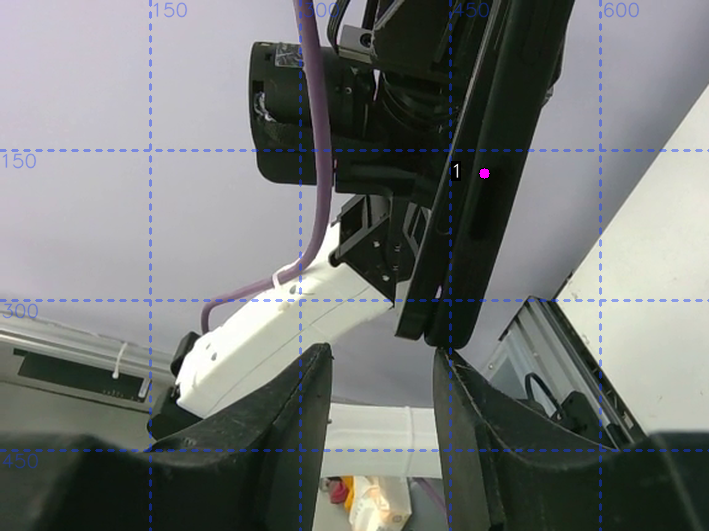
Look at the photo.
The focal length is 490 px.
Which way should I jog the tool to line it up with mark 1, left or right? right
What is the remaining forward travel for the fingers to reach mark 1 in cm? 1.3
